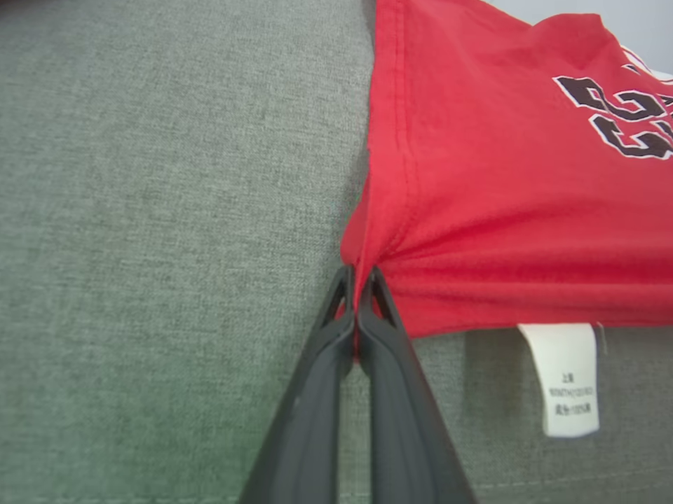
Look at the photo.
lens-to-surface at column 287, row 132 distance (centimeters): 13.8
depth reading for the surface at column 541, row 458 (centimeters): 11.1
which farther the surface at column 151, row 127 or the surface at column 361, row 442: surface at column 151, row 127
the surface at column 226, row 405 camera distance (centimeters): 9.7
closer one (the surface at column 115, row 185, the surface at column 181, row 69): surface at column 115, row 185
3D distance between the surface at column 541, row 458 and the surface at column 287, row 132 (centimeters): 15.0
